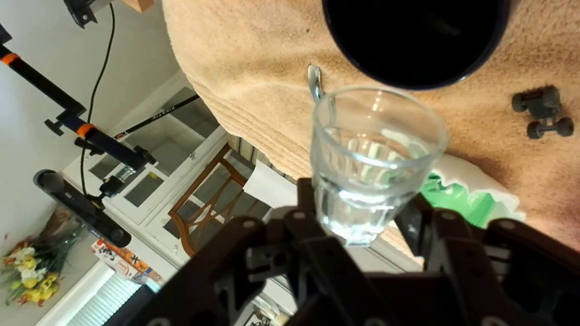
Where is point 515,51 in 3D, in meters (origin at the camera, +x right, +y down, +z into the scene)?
(0.145, -0.073, 0.217)

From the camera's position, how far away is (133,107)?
2649 millimetres

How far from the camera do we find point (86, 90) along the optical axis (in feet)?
6.803

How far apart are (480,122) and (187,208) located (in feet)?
8.958

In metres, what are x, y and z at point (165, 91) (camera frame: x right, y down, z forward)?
(-1.060, -0.606, 2.777)

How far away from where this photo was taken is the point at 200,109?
3073mm

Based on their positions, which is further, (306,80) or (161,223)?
(161,223)

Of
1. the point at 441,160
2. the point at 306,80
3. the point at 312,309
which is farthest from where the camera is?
the point at 306,80

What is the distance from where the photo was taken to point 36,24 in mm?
1507

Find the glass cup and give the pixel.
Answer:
(378, 165)

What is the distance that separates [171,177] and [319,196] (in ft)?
9.424

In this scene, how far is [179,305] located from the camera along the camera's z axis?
8.2 cm

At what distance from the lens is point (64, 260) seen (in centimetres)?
265.7

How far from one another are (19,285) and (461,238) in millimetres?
3284

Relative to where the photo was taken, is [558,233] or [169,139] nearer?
[558,233]

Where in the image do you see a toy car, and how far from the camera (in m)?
(539, 102), 0.221 m

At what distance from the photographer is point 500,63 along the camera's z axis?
22.4 cm

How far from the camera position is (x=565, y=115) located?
0.751 ft

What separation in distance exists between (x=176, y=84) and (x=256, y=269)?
2955 mm
